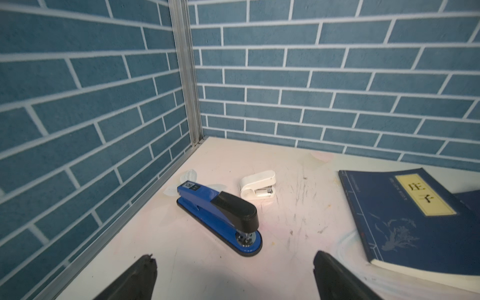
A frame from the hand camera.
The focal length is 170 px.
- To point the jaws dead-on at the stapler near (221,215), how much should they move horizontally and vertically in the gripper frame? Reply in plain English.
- The gripper should go 1.8 centimeters left and 7.2 centimeters down.
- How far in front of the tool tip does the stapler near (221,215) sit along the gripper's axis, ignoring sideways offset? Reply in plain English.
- Still 10.4 centimeters.
